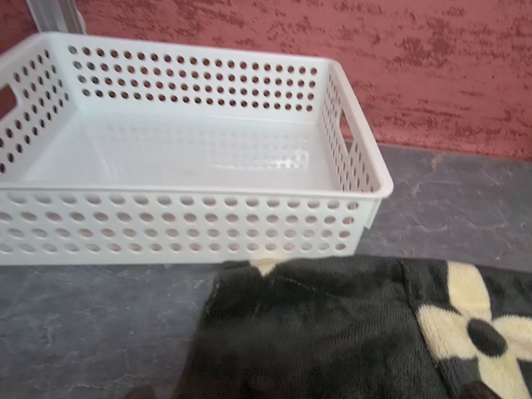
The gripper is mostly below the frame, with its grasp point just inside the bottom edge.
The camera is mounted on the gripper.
lateral correction for the white perforated basket at <159, 153> ... left
the white perforated basket at <159, 153> range from camera ... 35.6 cm
